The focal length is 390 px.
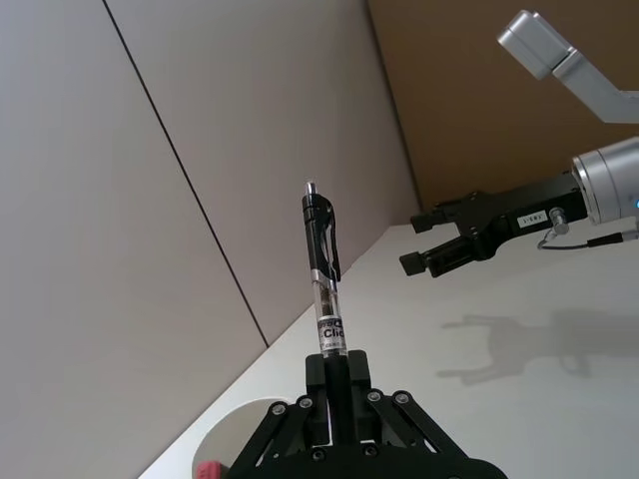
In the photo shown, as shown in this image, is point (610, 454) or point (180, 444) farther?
point (180, 444)

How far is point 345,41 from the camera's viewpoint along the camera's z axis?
2.682 feet

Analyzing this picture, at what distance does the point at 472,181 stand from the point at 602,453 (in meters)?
0.653

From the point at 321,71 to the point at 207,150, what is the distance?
322mm

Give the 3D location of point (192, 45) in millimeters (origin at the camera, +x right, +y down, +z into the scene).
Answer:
(-179, -277, 551)

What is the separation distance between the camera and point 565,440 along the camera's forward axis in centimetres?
31.9

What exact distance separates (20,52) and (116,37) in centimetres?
10.9

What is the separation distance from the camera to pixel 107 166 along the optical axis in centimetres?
46.2

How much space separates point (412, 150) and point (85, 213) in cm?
71.0

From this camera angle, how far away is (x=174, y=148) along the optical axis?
1.734 ft

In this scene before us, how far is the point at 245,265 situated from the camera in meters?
0.613

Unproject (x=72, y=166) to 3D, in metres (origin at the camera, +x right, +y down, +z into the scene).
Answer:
(-0.274, -0.084, 0.433)

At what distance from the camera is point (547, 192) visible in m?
0.318

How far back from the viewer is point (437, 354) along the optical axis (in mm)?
459

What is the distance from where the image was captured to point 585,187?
11.61 inches

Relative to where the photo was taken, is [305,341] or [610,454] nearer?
[610,454]

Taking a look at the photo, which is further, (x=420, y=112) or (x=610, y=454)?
(x=420, y=112)
